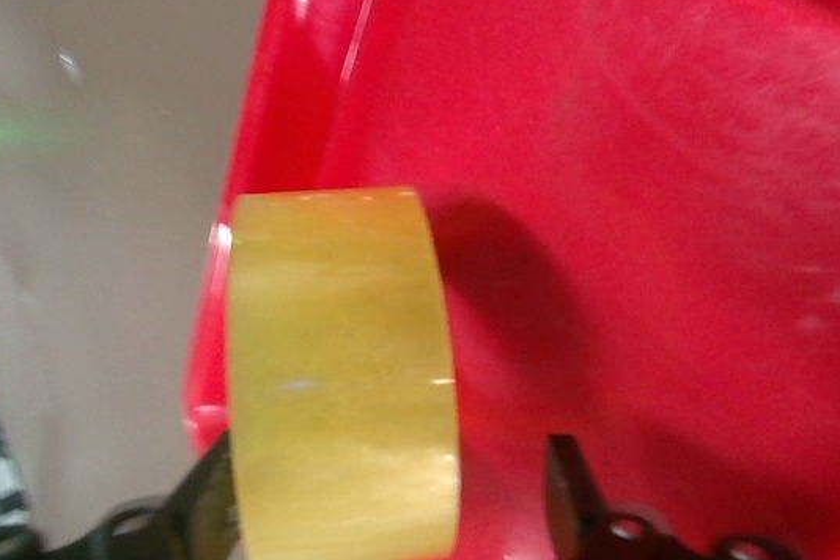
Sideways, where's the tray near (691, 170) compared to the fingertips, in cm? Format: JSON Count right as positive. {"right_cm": 7.6}
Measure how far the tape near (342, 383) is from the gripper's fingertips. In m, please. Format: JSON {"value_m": 0.052}
